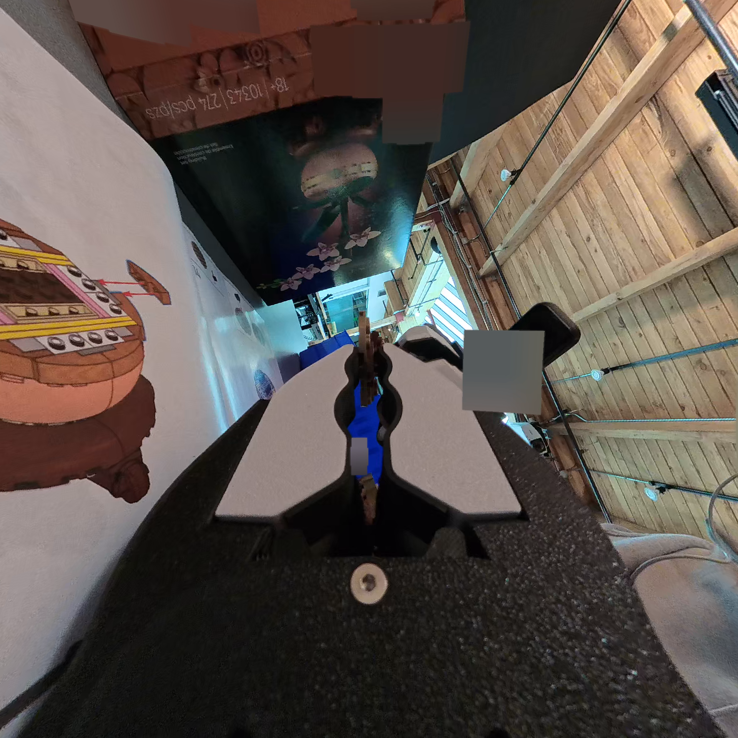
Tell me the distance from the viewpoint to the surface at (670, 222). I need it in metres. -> 2.35m.
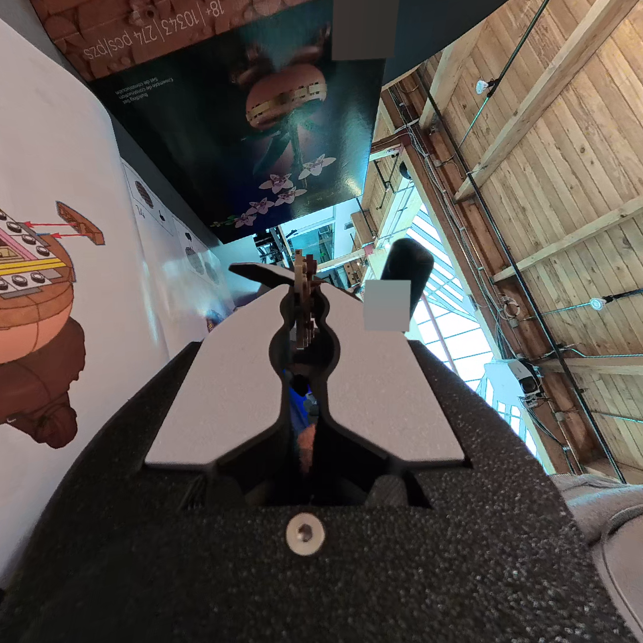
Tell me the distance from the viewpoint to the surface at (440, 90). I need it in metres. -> 4.08m.
